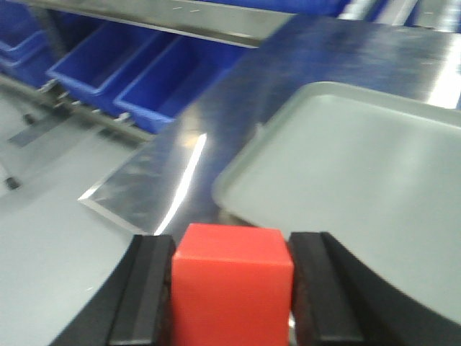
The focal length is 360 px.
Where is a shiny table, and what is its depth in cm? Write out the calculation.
Location: (215, 108)
Endpoints: (85, 200), (437, 31)
Apparent span = √((437 - 85)² + (200 - 31)²) = 390 px
Real span ≈ 56.0 cm
Distance = focal length × real span / apparent span = 360 × 56.0 / 390 = 51.7 cm
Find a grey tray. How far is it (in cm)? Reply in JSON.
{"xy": [345, 187], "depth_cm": 36.2}
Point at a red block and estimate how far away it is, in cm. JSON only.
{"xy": [232, 289], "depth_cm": 9.6}
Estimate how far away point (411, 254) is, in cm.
30.3
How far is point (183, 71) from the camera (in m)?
1.42
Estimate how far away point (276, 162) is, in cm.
40.1
